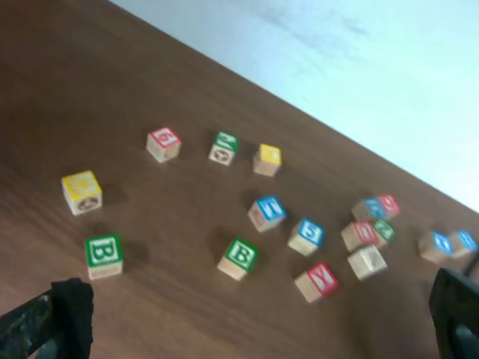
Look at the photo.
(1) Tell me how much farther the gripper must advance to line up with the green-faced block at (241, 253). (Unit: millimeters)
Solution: 215 millimetres
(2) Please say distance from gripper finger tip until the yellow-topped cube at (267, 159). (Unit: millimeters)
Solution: 372 millimetres
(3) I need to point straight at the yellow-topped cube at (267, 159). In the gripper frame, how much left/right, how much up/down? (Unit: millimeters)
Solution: 23 millimetres right, then 104 millimetres down
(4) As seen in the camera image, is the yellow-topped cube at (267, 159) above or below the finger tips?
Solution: above
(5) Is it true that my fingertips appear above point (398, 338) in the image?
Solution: yes
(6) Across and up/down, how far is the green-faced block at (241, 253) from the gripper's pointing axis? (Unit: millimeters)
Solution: 10 millimetres left, then 159 millimetres down
